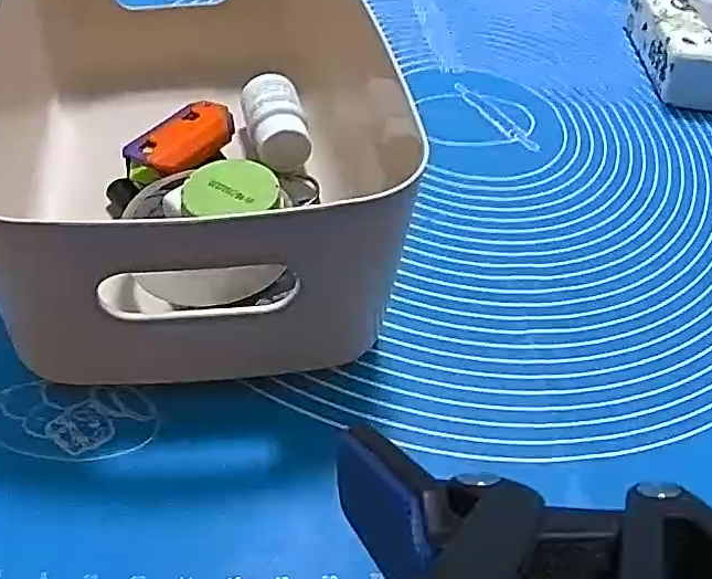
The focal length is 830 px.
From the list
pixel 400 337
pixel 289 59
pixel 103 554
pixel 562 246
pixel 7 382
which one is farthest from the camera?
pixel 289 59

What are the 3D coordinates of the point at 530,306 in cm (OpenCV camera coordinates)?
(9.6, 1.0, 44.6)

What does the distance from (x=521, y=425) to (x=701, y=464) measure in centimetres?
9.8

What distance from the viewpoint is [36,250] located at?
0.298 meters

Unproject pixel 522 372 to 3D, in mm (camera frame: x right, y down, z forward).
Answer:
(86, 42, 414)

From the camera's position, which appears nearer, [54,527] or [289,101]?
[54,527]

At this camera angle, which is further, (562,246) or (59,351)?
(562,246)

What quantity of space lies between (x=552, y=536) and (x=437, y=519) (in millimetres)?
15

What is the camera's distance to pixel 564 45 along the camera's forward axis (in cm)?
66.1

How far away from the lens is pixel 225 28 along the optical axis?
21.52 inches

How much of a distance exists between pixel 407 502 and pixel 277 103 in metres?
0.412

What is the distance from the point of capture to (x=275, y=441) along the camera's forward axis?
372 millimetres

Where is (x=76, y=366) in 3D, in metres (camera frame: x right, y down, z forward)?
(-0.126, 0.036, 0.359)

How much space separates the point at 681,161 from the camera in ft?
1.830

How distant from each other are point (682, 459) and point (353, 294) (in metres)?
0.188

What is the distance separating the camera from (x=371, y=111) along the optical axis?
42.5 centimetres

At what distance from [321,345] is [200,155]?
5.78 inches

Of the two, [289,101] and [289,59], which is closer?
[289,101]

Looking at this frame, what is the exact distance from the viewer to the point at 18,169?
0.431 metres

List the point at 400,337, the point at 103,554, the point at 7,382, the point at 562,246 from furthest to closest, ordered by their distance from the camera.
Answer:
the point at 562,246 → the point at 400,337 → the point at 7,382 → the point at 103,554

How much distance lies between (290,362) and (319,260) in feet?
0.234

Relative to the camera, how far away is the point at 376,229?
12.83 inches

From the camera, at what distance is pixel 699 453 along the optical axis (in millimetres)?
387
